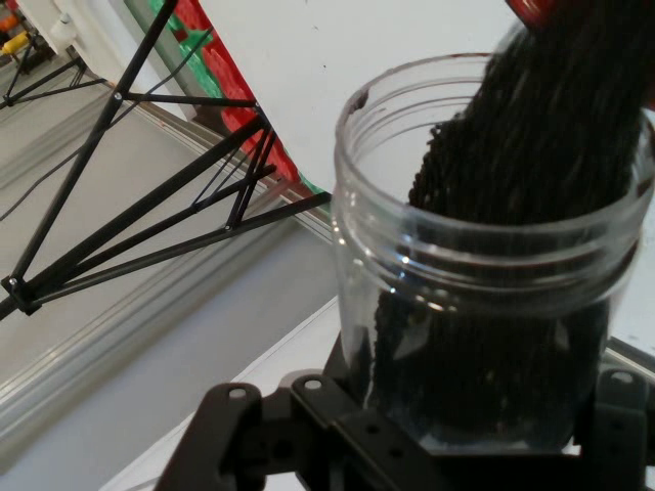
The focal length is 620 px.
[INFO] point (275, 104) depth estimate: 720 mm.
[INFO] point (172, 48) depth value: 1218 mm.
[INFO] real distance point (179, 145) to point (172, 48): 508 mm.
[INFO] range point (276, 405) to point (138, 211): 763 mm.
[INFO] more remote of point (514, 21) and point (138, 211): Point (138, 211).
